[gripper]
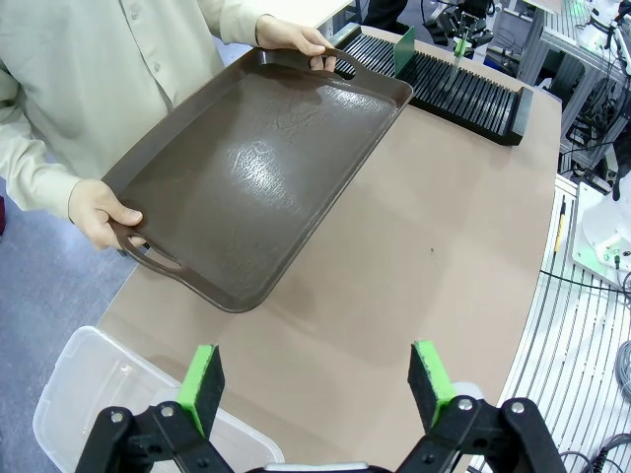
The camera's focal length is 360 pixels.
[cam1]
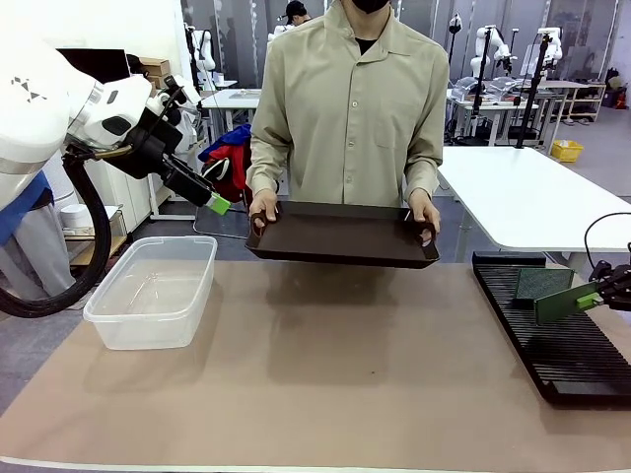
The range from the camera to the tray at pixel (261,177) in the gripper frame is 17.0 in.
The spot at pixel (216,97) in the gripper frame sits 20.2 in from the camera.
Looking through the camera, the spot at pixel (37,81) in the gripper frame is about 13.7 in away.
